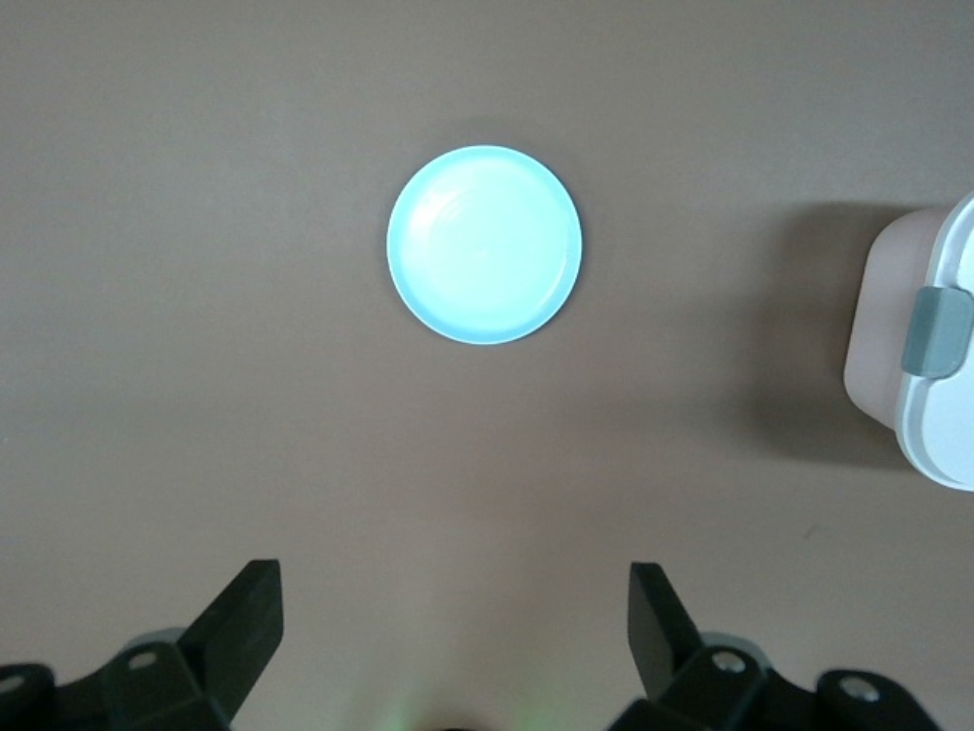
Question: my fingertips and the blue plate located at (x=484, y=229): how far apart? Answer in cm. Just the number.
Answer: 44.7

